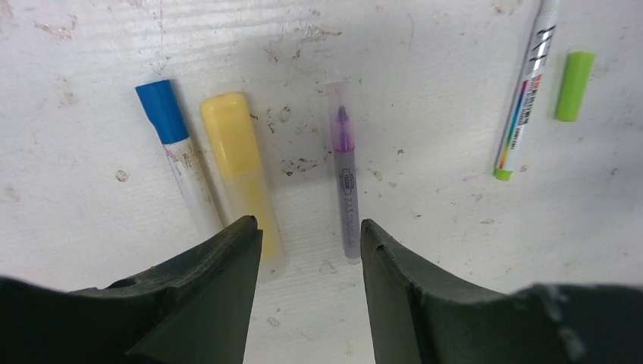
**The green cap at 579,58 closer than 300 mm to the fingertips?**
Yep.

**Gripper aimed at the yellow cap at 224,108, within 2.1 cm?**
Nope.

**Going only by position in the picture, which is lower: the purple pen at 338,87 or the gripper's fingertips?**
In the picture, the gripper's fingertips appear lower than the purple pen at 338,87.

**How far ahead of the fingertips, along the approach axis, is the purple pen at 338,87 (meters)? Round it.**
0.08 m ahead.

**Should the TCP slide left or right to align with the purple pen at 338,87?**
I'd say right.

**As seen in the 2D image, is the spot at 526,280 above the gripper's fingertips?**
Nope.

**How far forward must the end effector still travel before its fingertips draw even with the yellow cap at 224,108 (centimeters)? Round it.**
5 cm in the pointing direction.

